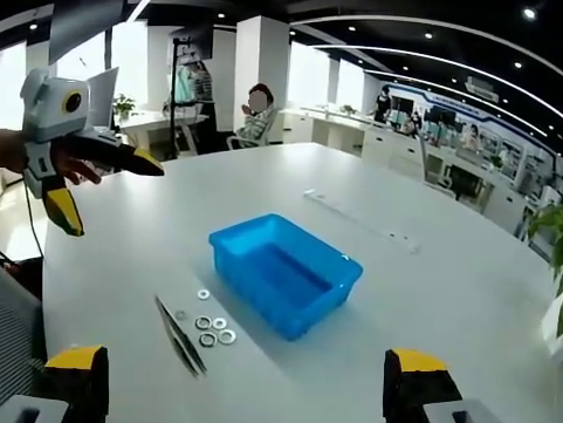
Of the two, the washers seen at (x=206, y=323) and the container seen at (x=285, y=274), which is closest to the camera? washers
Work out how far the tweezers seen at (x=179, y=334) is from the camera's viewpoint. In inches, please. 8.7
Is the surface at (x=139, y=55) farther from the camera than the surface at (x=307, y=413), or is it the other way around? surface at (x=139, y=55)
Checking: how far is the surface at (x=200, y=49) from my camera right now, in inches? 60.3
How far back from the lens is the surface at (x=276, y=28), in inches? 142.1
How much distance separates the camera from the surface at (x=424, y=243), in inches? 18.6
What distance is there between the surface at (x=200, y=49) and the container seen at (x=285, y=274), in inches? 74.5
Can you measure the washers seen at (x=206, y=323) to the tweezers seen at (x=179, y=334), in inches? 1.3
